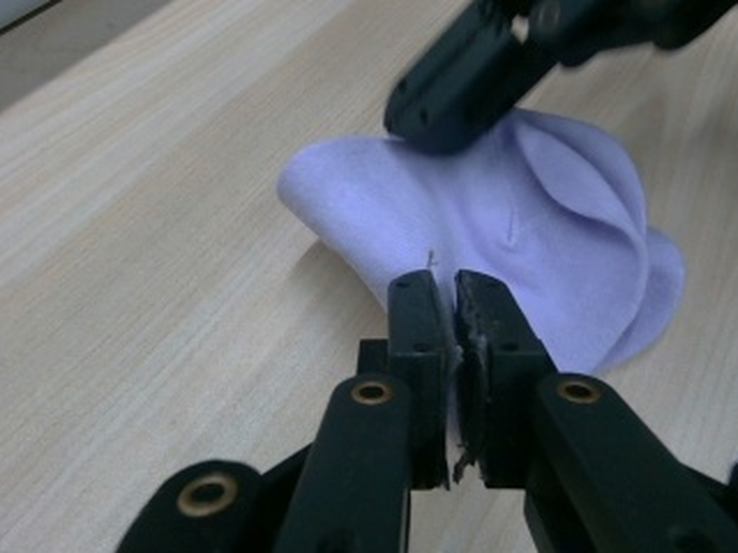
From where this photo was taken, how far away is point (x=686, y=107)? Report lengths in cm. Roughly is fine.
19
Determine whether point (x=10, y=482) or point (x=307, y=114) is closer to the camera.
point (x=10, y=482)
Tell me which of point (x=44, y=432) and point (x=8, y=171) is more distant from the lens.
point (x=8, y=171)
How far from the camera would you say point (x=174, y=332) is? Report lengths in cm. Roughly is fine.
14
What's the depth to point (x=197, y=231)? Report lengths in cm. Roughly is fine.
15
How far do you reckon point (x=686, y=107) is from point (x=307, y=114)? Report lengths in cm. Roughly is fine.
15
